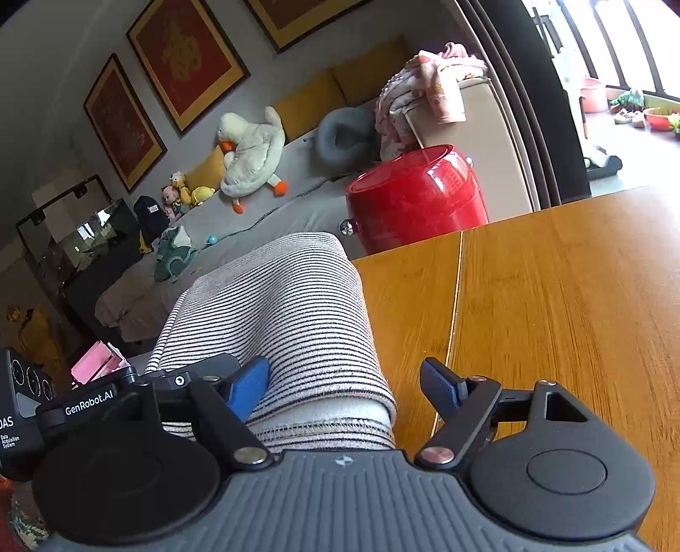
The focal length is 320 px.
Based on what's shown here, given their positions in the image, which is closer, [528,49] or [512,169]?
[512,169]

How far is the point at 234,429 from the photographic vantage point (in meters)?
0.063

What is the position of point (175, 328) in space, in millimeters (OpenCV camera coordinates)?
(-123, 29, 208)

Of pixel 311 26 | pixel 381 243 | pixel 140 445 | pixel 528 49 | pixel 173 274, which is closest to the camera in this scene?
pixel 140 445

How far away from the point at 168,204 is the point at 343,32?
5.651 ft

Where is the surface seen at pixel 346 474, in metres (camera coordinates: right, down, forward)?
(0.001, 0.035, 0.052)

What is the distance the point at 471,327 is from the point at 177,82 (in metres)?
2.274

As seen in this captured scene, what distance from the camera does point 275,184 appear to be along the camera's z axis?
5.044 ft

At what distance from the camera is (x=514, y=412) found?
7.8 cm

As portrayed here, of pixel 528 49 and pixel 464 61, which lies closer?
pixel 464 61

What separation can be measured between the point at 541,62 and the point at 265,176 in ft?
4.553

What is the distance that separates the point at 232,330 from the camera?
195 mm

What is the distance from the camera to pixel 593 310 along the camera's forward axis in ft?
0.463

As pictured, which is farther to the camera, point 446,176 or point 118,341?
point 118,341

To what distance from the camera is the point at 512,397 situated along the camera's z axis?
0.262 ft

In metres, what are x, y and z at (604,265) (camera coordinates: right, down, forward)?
(0.174, -0.015, 0.158)

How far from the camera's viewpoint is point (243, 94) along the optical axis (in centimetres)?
153.1

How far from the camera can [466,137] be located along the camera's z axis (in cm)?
65.4

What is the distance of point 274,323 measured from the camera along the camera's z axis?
174mm

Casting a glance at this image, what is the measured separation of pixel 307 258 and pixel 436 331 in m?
0.105

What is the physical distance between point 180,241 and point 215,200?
1.350ft

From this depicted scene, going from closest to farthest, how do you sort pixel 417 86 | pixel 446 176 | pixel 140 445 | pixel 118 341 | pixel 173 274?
pixel 140 445, pixel 446 176, pixel 417 86, pixel 173 274, pixel 118 341
